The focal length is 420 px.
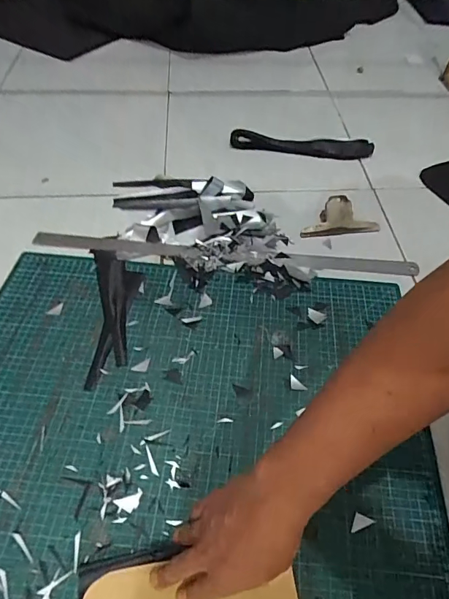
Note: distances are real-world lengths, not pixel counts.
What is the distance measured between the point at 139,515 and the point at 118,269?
364 millimetres

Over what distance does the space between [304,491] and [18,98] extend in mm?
1138

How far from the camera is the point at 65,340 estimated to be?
1.906 feet

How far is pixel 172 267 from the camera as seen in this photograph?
0.67m

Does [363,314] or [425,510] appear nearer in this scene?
[425,510]

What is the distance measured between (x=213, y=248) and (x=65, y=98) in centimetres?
68.8

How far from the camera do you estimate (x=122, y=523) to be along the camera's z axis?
1.438ft

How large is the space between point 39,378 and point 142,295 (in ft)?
0.59

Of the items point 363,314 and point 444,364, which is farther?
point 363,314

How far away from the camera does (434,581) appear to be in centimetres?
39.8

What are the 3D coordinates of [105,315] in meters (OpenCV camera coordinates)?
(-0.171, 0.023, 0.609)

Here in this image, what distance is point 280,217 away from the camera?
2.437 feet

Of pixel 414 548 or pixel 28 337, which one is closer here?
pixel 414 548

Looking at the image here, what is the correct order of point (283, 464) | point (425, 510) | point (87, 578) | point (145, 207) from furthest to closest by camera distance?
point (145, 207), point (425, 510), point (87, 578), point (283, 464)

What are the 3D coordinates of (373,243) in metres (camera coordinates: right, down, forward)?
(0.253, -0.095, 0.701)

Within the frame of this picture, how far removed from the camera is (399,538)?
425 mm

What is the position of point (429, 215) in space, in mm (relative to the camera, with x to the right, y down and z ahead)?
(395, -162, 790)

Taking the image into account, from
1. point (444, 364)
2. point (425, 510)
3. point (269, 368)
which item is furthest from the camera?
point (269, 368)

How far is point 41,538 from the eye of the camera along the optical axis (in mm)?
429

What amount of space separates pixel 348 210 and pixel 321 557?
1.721 ft

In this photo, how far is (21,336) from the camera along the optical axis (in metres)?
0.59

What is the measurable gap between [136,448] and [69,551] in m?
0.11

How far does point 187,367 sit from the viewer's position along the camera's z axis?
1.809ft
